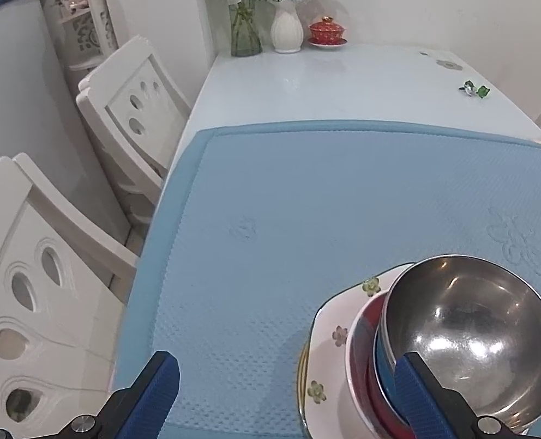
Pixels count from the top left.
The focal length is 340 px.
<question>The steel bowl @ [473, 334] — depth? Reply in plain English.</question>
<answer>The range from the camera to the steel bowl @ [473, 334] is 0.168 m.</answer>
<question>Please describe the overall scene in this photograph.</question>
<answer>The photograph shows a white table partly covered by a light blue cloth or mat, with nested bowls and a floral-patterned dish near the lower right. White chairs stand along the left side, and a glass vase, a white vase and a small red lidded pot are at the far end. The dark fingers of a gripper are visible along the bottom edge.</answer>
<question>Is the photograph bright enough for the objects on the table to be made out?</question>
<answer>Yes, the scene is evenly and brightly lit, and the objects on the table can be made out easily.</answer>
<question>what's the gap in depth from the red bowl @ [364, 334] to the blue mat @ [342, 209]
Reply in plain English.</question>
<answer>In this image, the blue mat @ [342, 209] is behind the red bowl @ [364, 334] by roughly 0.215 m.</answer>
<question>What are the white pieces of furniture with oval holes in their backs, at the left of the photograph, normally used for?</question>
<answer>They are chairs, which are normally used for sitting.</answer>
